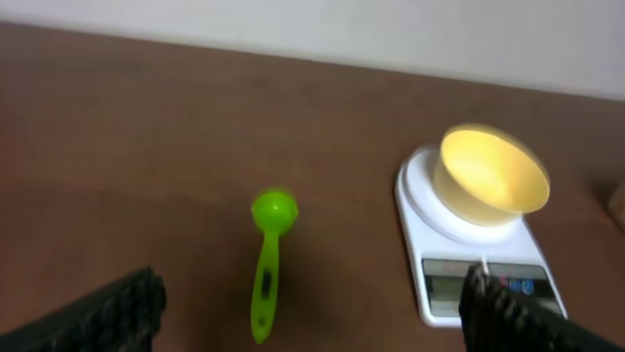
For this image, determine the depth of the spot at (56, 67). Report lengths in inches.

18.5

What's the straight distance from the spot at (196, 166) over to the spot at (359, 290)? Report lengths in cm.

23.7

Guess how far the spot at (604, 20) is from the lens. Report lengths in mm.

578

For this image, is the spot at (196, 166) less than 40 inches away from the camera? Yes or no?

yes

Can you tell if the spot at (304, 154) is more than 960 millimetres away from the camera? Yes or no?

no

